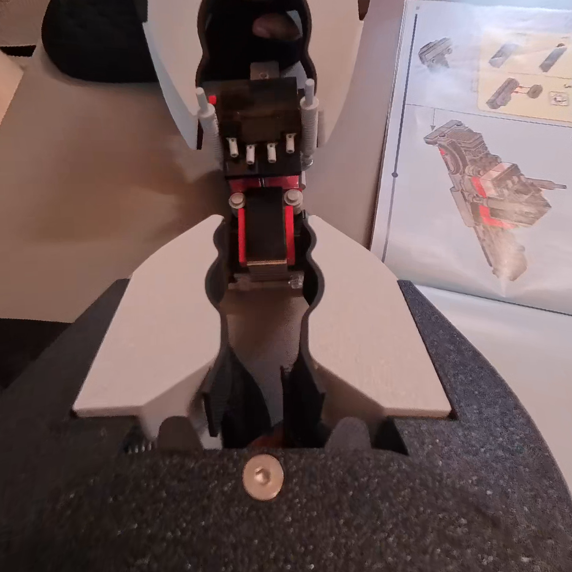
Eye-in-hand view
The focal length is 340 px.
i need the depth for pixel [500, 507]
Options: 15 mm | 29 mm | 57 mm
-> 57 mm
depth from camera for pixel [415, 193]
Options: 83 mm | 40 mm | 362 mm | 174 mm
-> 174 mm
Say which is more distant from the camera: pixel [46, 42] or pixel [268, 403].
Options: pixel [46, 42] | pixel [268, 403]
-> pixel [46, 42]
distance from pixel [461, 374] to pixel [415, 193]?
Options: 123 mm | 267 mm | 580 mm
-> 123 mm
